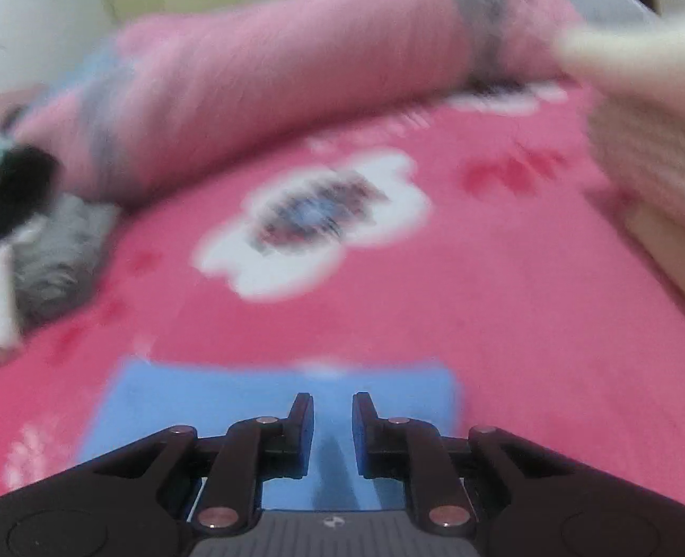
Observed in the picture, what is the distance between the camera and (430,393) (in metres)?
0.186

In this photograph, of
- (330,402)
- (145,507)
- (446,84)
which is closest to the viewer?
(145,507)

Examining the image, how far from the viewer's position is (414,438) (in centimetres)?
8.2

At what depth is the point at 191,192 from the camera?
1.956ft

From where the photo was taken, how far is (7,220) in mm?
468

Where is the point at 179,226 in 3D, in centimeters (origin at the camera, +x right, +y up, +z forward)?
(-22.0, 7.3, 50.5)

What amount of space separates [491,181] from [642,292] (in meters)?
0.193

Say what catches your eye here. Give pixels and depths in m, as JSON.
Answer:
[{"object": "blue garment", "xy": [211, 406], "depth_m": 0.212}]

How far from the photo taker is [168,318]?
1.119 feet

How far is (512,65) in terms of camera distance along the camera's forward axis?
0.554 meters

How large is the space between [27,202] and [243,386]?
1.887ft

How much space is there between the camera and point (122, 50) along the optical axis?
70.3 cm

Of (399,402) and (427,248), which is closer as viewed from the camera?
(399,402)

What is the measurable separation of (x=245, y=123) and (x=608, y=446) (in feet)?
1.889

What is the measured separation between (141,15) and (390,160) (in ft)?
6.923

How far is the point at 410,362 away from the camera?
22.6 centimetres

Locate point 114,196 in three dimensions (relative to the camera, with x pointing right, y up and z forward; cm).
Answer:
(-38.4, 14.5, 58.5)

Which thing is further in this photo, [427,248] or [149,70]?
[149,70]
